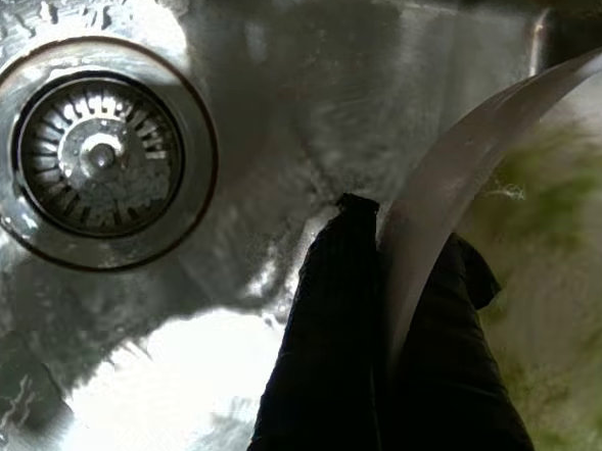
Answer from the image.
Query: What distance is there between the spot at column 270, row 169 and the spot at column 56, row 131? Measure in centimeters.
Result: about 11 cm
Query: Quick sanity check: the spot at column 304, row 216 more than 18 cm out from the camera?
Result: yes
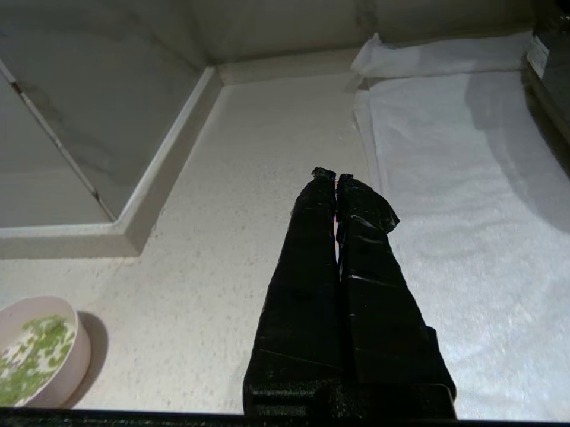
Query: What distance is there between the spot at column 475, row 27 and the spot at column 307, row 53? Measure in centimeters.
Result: about 29 cm
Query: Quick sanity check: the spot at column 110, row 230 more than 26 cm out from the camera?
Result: yes
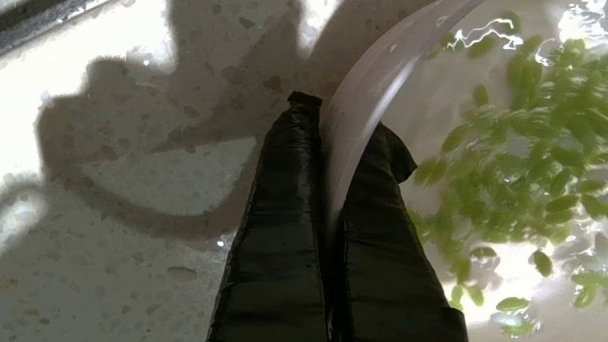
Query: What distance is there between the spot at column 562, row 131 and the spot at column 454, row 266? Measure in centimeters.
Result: about 5 cm
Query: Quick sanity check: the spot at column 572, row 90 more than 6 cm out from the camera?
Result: yes
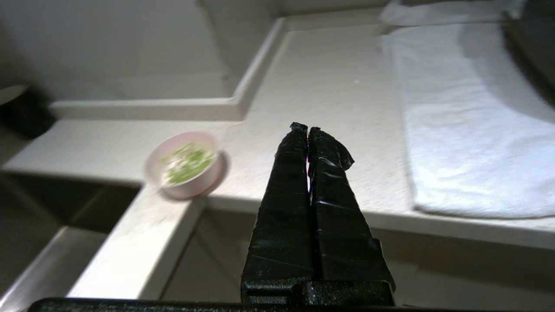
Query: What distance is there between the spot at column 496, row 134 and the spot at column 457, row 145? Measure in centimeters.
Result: about 6 cm
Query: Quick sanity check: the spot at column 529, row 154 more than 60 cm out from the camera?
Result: no
